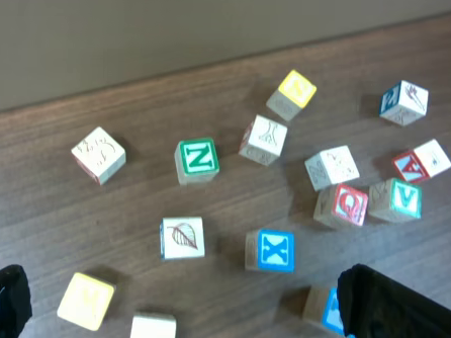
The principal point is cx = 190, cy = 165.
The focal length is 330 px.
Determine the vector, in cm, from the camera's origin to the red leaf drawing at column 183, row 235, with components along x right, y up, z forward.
-0.5, -5.2, 24.6

